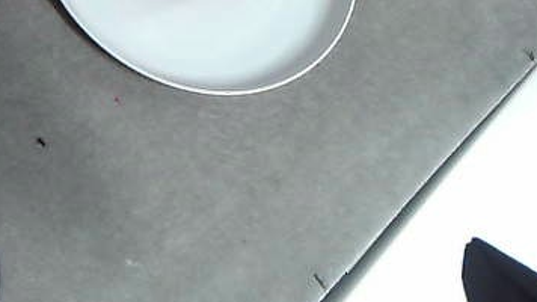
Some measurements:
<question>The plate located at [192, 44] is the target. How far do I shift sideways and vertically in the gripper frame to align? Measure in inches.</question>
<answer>Move 0.9 inches to the left and 1.3 inches down.</answer>
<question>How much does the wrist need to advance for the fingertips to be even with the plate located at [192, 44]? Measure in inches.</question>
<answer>Roughly 10.1 inches.</answer>
